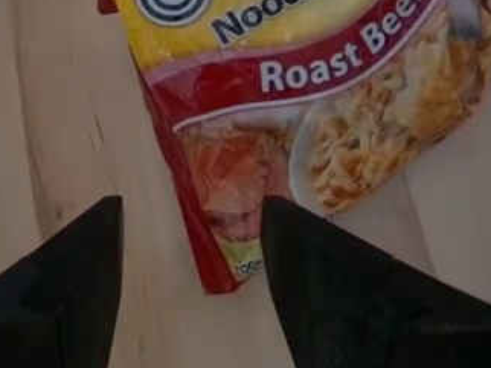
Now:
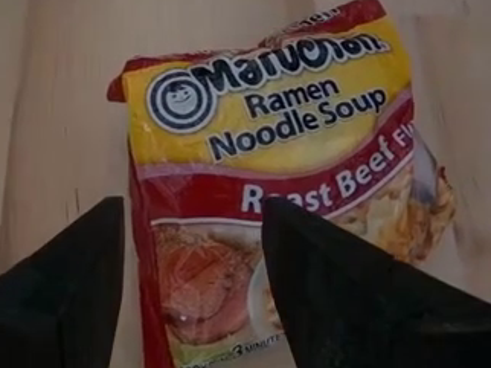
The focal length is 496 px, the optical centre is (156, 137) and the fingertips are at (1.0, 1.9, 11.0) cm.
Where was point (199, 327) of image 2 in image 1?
[245, 222]
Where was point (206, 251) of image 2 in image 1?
[234, 143]
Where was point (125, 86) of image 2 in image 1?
out of view
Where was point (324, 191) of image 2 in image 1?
[350, 51]
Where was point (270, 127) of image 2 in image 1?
out of view
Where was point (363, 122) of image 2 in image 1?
out of view
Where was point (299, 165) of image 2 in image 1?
[316, 29]
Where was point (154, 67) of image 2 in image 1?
out of view
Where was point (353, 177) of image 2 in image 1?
[380, 29]
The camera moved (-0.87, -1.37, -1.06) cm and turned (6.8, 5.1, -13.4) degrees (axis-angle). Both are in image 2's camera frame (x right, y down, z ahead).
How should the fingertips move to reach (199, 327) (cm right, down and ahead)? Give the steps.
Match in image 1: (245, 222)
Lens distortion: small
Without the rotation = (245, 222) rotated by (-6.8, -5.1, 13.4) degrees = (173, 296)
Disparity in y = 296 - 327 = -31 px
Pixels from centre = 296 - 137 = 159 px
Depth = (focal length × move down - pixels from centre × move ahead) / disparity = (496 × (-1.37) - 159 × (-1.06)) / (-31) = (-679.52 - (-168.54)) / (-31) = -510.98 / (-31) = 16.5 cm
Right of the camera = (x - centre x) × depth / focal length = (199 - 156) × 16.5 / 496 = 1.4 cm
Down from the camera = (y - centre y) × depth / focal length = (327 - 137) × 16.5 / 496 = 6.3 cm
From the fingertips = (right, down, depth) - fingertips = (1.4, 6.3, 16.5) - (1.0, 1.9, 11.0) = (0.4, 4.4, 5.5) cm
If I closed now, would that point be between the fingertips? no
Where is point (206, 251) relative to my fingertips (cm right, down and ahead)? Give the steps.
Match in image 1: (234, 143)
Lens distortion: small
Without the rotation = (234, 143) rotated by (-6.8, -5.1, 13.4) degrees = (180, 214)
Disparity in y = 214 - 251 = -37 px
Pixels from centre = 214 - 137 = 77 px
Depth = (focal length × move down - pixels from centre × move ahead) / disparity = (496 × (-1.37) - 77 × (-1.06)) / (-37) = (-679.52 - (-81.62)) / (-37) = -597.9 / (-37) = 16.2 cm
Right of the camera = (x - centre x) × depth / focal length = (206 - 156) × 16.2 / 496 = 1.6 cm
Down from the camera = (y - centre y) × depth / focal length = (251 - 137) × 16.2 / 496 = 3.7 cm
From the fingertips = (right, down, depth) - fingertips = (1.6, 3.7, 16.2) - (1.0, 1.9, 11.0) = (0.6, 1.8, 5.2) cm
If I closed now, would that point be between the fingertips? no
